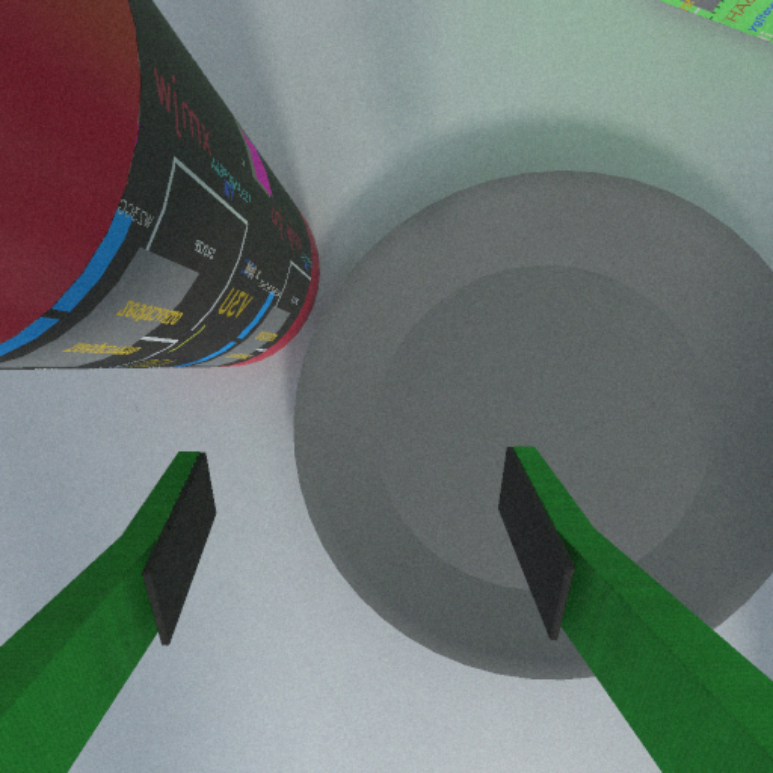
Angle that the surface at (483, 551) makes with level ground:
0°
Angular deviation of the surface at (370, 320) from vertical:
70°
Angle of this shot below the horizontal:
87°
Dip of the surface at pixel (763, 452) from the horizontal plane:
20°
